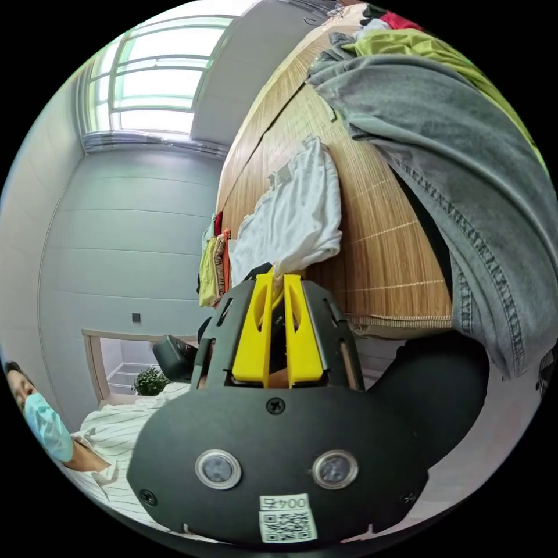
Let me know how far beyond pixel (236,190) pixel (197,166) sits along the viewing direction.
Something like 1006 millimetres.

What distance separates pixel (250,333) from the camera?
About 75 millimetres from the camera.

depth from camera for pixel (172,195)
1683 millimetres or so.

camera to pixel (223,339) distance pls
Pixel (223,339) sits about 71 millimetres away.

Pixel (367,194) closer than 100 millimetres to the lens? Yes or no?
no

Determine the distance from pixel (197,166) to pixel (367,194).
I get 2663 millimetres.

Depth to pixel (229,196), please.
Looks like 965 millimetres.

